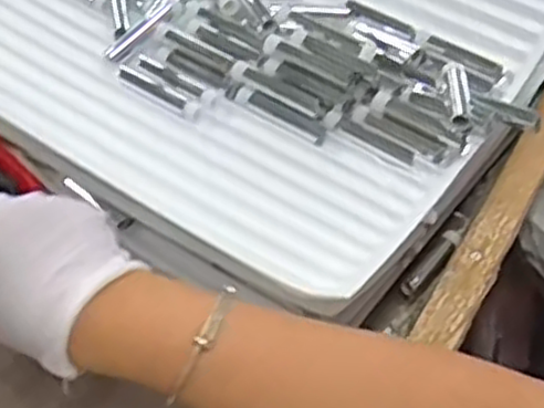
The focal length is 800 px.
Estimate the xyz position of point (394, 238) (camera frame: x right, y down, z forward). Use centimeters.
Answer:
(6.7, 1.9, 44.9)

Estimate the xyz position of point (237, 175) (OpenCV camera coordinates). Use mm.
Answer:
(-21, -17, 471)

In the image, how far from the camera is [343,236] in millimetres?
447

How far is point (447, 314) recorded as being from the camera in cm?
51.0

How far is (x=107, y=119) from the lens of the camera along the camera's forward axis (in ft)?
1.613

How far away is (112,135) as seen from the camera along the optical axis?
48.0 centimetres

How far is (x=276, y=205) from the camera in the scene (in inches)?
18.04

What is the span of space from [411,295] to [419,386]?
0.676 ft

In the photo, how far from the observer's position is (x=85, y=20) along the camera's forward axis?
1.848 feet

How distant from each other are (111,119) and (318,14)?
0.171 meters

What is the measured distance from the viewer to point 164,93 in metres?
0.515

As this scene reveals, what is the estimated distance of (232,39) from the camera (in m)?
0.536

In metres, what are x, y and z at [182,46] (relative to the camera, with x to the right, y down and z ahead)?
(-0.060, -0.106, 0.536)

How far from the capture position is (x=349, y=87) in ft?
1.683
